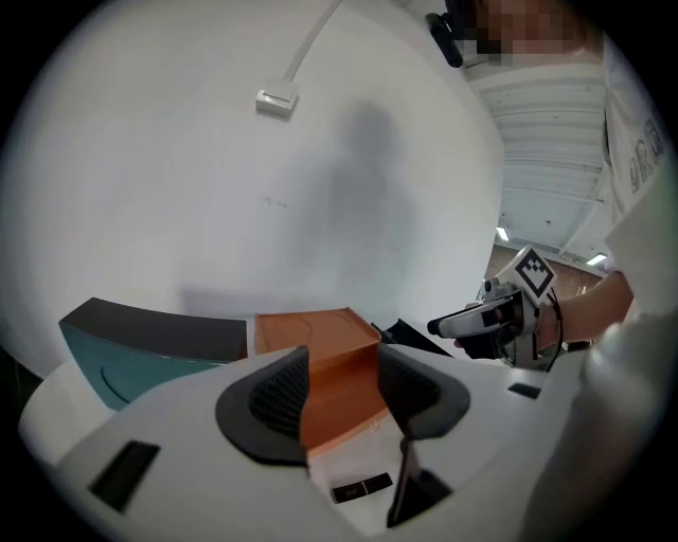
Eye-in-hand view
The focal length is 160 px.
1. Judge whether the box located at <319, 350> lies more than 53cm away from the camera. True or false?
false
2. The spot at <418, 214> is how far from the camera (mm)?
590mm
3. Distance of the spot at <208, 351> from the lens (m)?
0.11m
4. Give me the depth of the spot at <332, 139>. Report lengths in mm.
364mm
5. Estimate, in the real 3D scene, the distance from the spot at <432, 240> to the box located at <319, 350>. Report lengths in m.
0.69m
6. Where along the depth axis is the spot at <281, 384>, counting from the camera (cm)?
6cm
